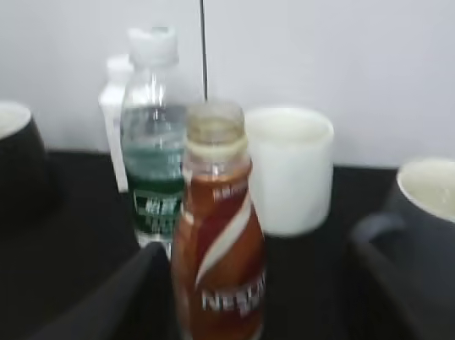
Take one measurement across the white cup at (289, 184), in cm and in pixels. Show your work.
True span ≈ 12.5 cm
Edge pixels: (289, 107), (289, 235)
Span in the image = 235 − 107 = 128 px
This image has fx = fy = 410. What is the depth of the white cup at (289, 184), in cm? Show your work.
Depth = focal length × true span ÷ span in the image = 410 × 12.5 ÷ 128 = 40.0 cm
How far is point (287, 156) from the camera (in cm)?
33.8
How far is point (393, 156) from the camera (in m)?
0.505
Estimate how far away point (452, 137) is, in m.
0.483
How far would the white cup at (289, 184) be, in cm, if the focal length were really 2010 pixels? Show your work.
Depth = focal length × true span ÷ span in the image = 2010 × 12.5 ÷ 128 = 196.3 cm
